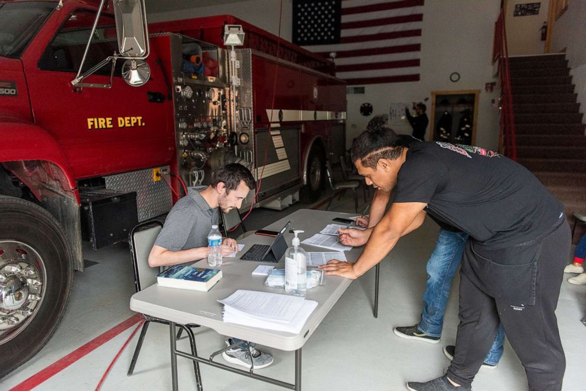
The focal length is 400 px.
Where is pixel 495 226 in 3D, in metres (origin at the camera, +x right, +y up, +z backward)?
(0.85, -0.13, -1.67)

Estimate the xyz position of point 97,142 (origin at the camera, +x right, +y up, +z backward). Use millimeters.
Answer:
(-1303, 353, -2666)

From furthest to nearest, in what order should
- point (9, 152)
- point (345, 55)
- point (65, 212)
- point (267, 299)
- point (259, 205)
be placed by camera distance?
point (345, 55)
point (259, 205)
point (65, 212)
point (9, 152)
point (267, 299)

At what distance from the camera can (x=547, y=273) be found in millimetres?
1654

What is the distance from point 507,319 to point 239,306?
116 centimetres

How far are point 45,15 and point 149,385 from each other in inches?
89.5

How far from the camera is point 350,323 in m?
2.69

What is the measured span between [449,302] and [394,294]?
410 millimetres

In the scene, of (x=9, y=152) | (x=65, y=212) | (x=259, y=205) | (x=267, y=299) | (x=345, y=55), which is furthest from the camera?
(x=345, y=55)

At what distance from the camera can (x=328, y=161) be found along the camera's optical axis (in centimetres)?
648

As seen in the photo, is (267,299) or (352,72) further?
(352,72)

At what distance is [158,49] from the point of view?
322cm

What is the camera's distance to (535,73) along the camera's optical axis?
7.82 m

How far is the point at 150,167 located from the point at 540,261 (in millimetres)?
2689

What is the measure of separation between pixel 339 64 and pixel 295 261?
10.3 meters

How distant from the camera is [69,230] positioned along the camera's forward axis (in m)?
2.48

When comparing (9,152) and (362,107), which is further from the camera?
(362,107)

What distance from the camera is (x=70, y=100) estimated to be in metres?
2.46

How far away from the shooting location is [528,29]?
33.1 ft

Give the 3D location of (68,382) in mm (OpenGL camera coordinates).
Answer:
(-1157, -965, -2061)

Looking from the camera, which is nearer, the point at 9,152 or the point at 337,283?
the point at 337,283

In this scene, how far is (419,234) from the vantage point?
481cm

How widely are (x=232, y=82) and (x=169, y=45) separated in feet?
3.26
